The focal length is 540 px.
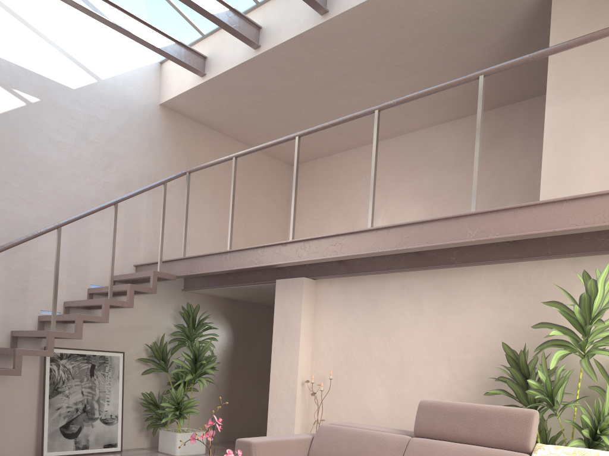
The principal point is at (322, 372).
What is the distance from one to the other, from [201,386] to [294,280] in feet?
5.51

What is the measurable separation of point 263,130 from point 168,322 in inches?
113

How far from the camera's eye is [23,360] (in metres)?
5.62

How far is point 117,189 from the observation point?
20.7 ft

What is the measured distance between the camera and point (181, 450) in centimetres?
626

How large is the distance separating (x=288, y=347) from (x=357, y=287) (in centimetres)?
95

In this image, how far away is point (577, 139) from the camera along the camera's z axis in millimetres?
4000

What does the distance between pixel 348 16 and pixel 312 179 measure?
337cm

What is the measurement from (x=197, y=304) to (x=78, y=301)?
1.79 metres

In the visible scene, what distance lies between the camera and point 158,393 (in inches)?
256

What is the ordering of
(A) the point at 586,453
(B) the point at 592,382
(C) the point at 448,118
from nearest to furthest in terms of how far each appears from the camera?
(A) the point at 586,453 → (B) the point at 592,382 → (C) the point at 448,118

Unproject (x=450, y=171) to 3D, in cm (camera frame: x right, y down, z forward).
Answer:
(156, -245, 660)

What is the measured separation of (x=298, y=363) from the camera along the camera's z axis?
5404mm

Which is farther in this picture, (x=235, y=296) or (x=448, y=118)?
(x=235, y=296)

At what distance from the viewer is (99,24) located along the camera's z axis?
605cm

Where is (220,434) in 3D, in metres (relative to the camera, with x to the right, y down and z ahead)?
(-1.45, 0.88, 7.61)

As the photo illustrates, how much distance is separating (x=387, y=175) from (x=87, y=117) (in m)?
3.70

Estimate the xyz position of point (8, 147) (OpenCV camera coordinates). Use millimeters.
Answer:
(-3163, -2258, 5418)

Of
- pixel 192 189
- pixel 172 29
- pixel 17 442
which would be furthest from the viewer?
pixel 192 189

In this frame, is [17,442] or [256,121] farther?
[256,121]

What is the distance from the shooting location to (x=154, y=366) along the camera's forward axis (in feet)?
22.2

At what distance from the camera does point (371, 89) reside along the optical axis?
6.01 metres

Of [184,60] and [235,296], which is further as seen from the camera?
[235,296]
